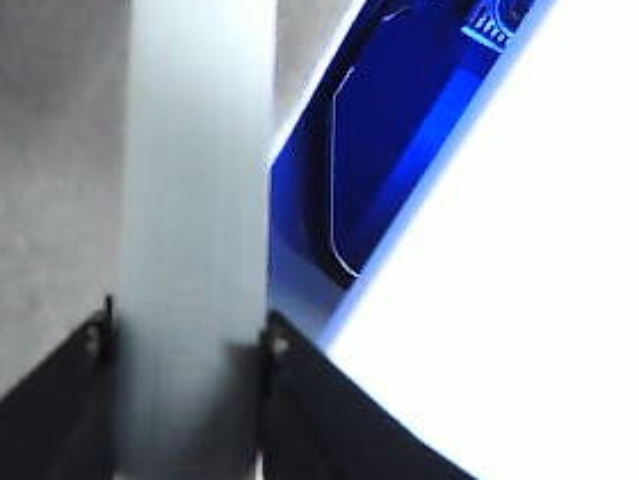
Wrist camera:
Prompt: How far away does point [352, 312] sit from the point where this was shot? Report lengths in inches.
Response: About 10.7 in

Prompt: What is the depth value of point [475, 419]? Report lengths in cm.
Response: About 27.9 cm

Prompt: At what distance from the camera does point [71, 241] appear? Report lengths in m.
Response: About 0.266 m

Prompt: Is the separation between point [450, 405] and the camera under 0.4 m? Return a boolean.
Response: True

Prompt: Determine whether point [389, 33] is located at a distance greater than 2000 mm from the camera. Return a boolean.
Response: False

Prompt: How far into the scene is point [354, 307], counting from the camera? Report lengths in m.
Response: About 0.273 m

